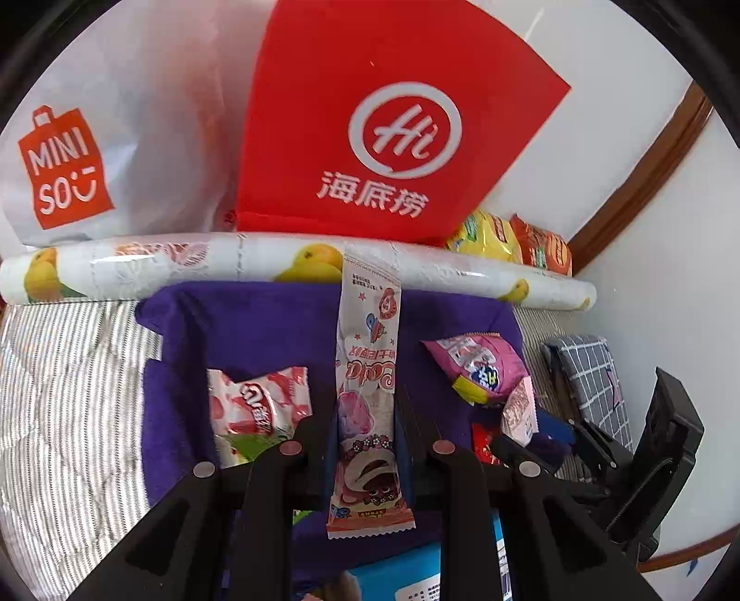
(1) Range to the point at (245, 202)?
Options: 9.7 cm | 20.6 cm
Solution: 20.6 cm
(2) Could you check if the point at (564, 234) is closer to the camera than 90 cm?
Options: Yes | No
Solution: Yes
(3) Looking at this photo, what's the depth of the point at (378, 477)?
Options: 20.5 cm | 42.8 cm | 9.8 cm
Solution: 9.8 cm
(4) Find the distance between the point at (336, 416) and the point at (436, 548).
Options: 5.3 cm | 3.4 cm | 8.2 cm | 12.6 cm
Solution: 12.6 cm
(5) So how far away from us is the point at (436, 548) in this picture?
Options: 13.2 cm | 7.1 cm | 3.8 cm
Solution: 13.2 cm
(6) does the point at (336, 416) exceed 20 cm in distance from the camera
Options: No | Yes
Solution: No
